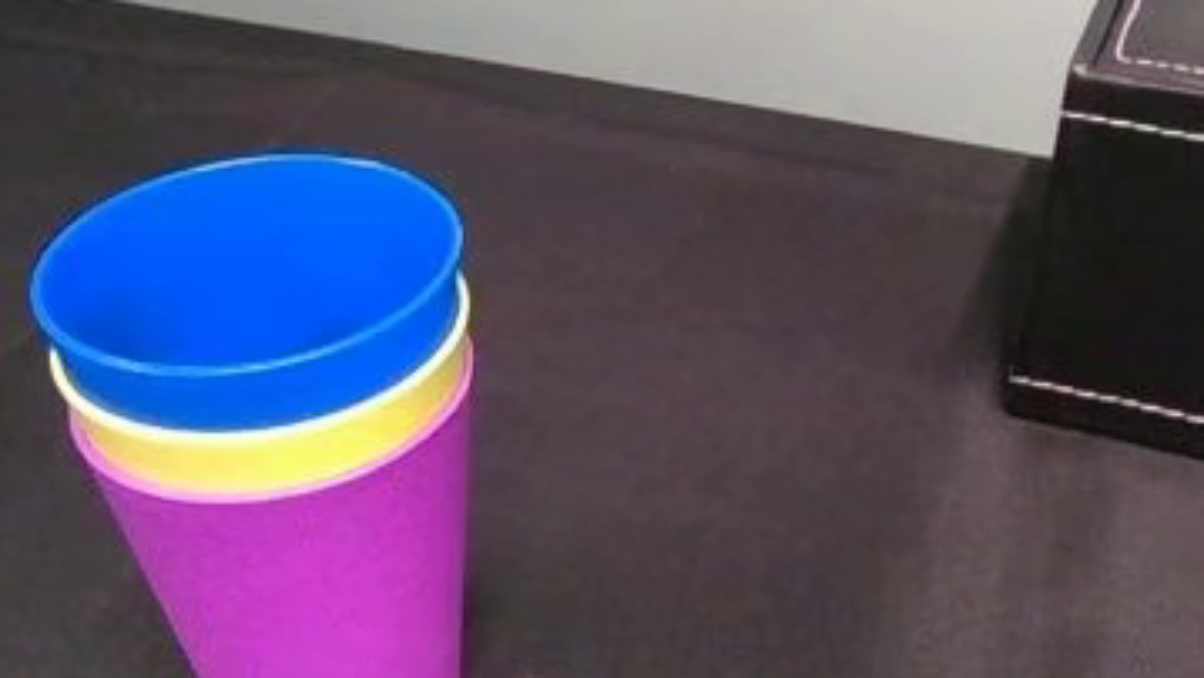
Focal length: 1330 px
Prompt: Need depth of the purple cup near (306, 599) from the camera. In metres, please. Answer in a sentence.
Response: In this image, the depth of the purple cup near (306, 599) is roughly 0.205 metres.

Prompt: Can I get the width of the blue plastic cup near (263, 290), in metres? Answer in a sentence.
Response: In reality, the blue plastic cup near (263, 290) is 0.059 metres wide.

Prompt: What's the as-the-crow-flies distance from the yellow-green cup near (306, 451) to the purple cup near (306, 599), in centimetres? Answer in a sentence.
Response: The distance separating the yellow-green cup near (306, 451) and the purple cup near (306, 599) is roughly 3.0 centimetres.

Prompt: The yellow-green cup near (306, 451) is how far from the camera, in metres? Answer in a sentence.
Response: From the viewpoint of this photo, the yellow-green cup near (306, 451) is 0.187 metres away.

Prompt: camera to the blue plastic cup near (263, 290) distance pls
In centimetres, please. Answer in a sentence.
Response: From the lens, the blue plastic cup near (263, 290) is about 22.8 centimetres away.

